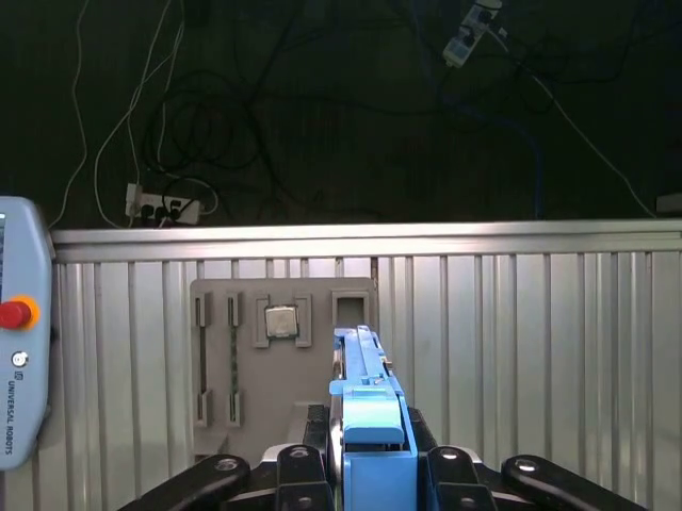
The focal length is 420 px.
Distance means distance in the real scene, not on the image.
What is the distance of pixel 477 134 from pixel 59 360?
1.239 m

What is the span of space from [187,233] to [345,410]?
0.403 metres

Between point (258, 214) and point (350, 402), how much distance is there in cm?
123.5

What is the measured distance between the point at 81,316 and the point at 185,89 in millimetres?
1045

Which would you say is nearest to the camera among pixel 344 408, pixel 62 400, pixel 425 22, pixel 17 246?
pixel 344 408

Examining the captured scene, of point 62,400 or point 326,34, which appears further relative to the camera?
point 326,34

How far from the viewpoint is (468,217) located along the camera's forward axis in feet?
4.344

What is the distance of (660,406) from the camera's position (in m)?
0.490

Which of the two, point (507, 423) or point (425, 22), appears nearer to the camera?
point (507, 423)

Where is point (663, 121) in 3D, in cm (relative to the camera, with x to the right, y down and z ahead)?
(102.3, -44.2, 132.3)

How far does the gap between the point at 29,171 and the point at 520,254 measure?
59.14 inches

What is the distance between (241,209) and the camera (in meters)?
1.323

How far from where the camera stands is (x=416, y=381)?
48.8 cm

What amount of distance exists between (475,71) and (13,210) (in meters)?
1.281

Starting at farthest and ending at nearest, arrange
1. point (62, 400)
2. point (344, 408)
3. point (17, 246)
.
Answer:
1. point (62, 400)
2. point (17, 246)
3. point (344, 408)

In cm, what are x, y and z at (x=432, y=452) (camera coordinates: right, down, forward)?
(2.5, 5.3, 11.5)

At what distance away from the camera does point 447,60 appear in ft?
4.301

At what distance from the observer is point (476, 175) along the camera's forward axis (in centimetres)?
132.2

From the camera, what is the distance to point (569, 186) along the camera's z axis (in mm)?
1326

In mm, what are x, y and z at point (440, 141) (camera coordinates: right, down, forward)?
(312, -376, 1319)

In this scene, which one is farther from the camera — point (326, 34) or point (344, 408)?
point (326, 34)

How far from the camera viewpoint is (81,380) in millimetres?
486

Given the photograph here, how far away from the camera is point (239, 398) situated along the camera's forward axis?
46.0 cm
